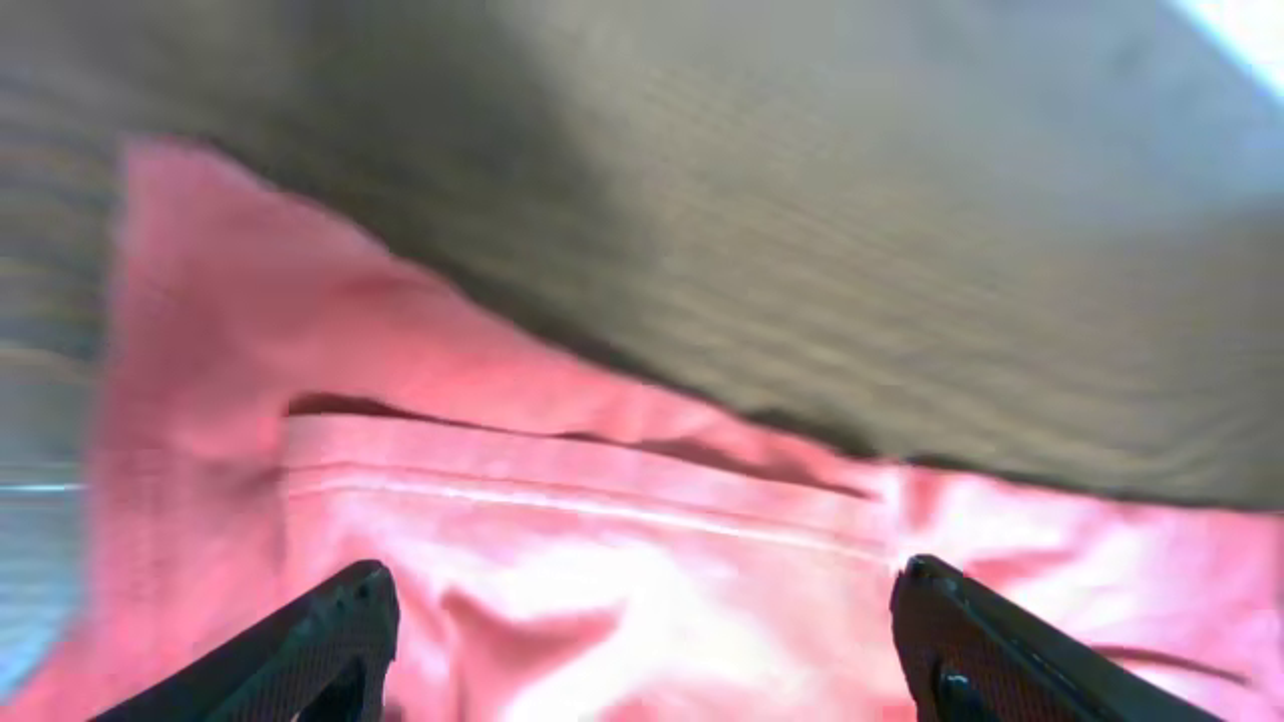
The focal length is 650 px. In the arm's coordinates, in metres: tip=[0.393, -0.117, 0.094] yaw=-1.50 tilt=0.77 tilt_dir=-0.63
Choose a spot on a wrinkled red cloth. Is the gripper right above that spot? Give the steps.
Wrinkled red cloth: at (645, 552)
Going straight down, the gripper lands at: (455, 515)
Offset right in the picture ≈ 0.055 m
Offset up in the picture ≈ -0.013 m
Picture right, in the arm's axes = (cos(yaw), sin(yaw)) = (cos(-1.50), sin(-1.50)) = (0.071, -0.997)
Picture up, in the arm's axes = (-sin(yaw), cos(yaw)) = (0.997, 0.071)
Move = offset right × picture right + offset up × picture up = 0.055 × (0.071, -0.997) + (-0.013) × (0.997, 0.071) = (-0.009, -0.056) m
Goal = tip + move = (0.393, -0.117) + (-0.009, -0.056) = (0.384, -0.173) m
Length of the move = √((-0.009)² + (-0.056)²) = 0.057 m
Lined up (within 0.02 m)? 0.057 ≥ 0.02, so no
